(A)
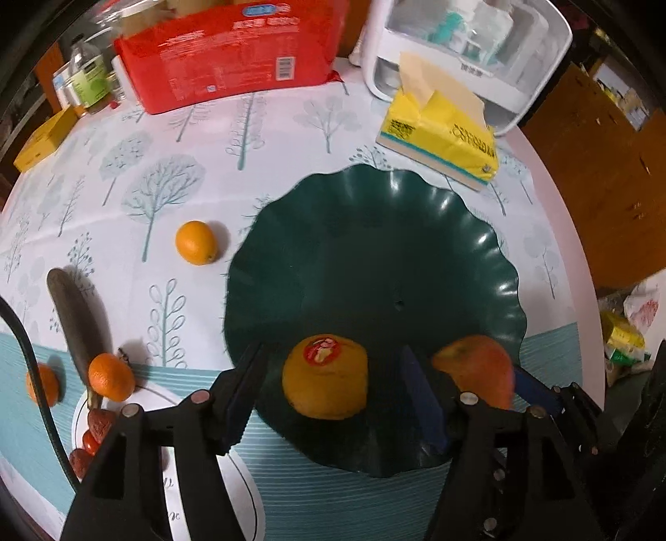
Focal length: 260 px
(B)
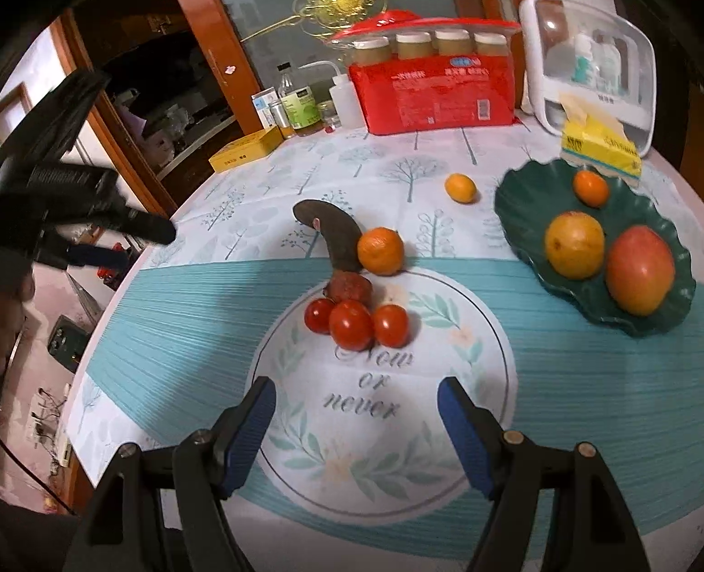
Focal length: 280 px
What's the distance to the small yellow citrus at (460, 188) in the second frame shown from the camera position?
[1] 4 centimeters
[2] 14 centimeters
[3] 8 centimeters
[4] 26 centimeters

4

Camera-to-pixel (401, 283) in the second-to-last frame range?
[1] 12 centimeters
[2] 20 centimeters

2

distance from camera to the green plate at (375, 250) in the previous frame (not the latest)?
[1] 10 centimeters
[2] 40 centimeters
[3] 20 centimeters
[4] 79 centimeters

3

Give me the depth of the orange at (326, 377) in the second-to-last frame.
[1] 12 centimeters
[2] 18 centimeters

1

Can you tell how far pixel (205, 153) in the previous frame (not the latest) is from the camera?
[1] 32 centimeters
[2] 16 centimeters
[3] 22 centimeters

3

